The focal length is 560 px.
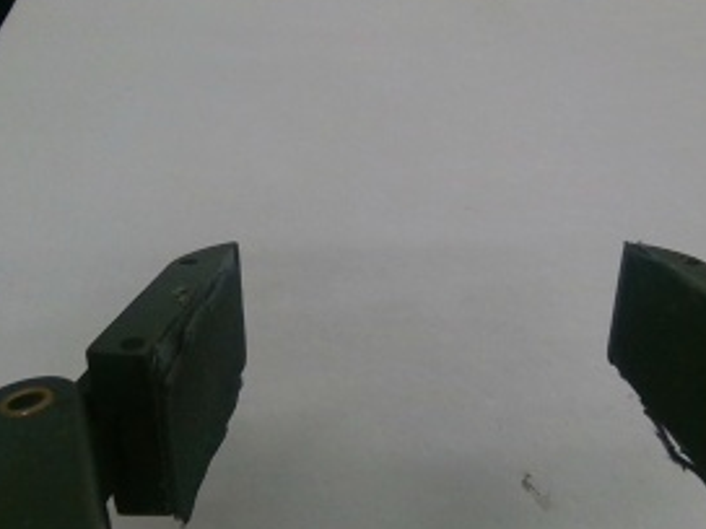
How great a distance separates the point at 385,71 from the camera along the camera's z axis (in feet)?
0.812

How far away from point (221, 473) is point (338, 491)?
2.7 cm

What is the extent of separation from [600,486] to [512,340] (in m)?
0.044

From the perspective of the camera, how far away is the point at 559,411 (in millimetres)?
147

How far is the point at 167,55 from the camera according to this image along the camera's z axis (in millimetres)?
243

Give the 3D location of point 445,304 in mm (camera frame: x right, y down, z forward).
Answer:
(28, 12, 168)

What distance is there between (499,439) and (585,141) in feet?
0.457

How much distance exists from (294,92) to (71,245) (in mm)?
108

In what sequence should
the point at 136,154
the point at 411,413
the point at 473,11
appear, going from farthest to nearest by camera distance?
the point at 473,11, the point at 136,154, the point at 411,413

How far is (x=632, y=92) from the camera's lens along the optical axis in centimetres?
25.0

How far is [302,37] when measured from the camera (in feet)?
0.851

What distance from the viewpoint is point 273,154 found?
208mm

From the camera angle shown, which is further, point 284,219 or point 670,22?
point 670,22

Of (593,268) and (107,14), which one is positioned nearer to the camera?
(593,268)

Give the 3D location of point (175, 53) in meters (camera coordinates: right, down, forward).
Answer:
(-0.076, -0.091, 0.244)

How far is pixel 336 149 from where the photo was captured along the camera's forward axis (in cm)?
21.2

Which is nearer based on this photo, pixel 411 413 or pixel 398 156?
pixel 411 413

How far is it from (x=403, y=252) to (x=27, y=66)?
0.176 meters

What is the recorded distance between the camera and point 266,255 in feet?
0.576

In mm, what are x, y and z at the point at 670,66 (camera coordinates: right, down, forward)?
(154, -96, 268)

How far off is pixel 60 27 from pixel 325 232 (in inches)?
6.58

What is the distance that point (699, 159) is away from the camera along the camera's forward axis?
0.223 meters

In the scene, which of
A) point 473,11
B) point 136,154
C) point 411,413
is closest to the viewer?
point 411,413
